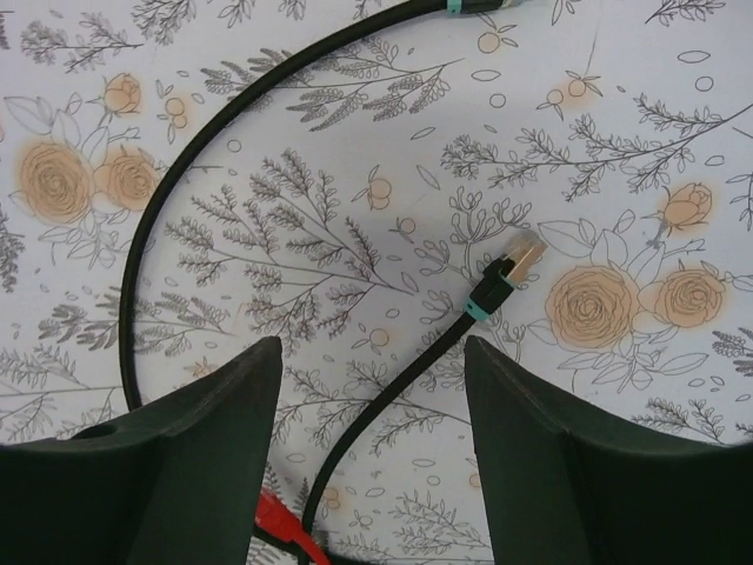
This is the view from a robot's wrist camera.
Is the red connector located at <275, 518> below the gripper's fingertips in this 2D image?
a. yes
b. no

a

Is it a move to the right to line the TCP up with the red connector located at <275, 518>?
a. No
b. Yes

a

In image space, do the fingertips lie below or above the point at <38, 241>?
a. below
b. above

a

